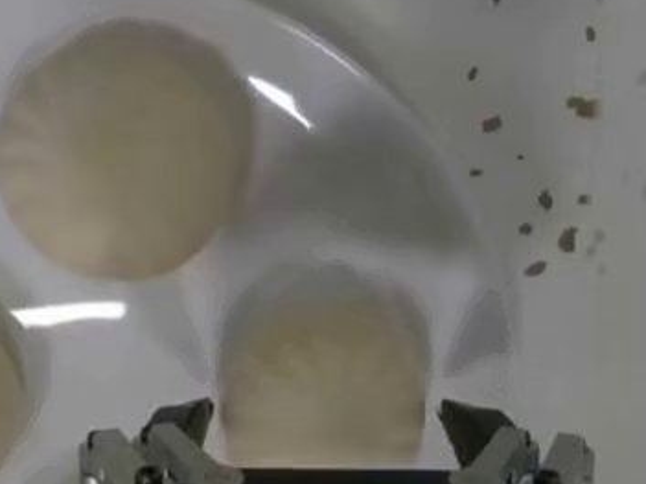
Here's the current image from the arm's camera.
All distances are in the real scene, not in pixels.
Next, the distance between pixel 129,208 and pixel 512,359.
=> ~167 millimeters
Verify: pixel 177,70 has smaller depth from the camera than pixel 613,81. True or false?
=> true
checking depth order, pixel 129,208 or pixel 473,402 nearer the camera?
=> pixel 129,208
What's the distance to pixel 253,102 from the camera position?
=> ~228 millimeters
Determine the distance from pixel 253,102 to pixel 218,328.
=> ~89 millimeters
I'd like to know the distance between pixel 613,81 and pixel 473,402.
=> ~149 millimeters
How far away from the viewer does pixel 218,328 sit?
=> ~242 millimeters
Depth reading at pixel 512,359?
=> ~259 millimeters
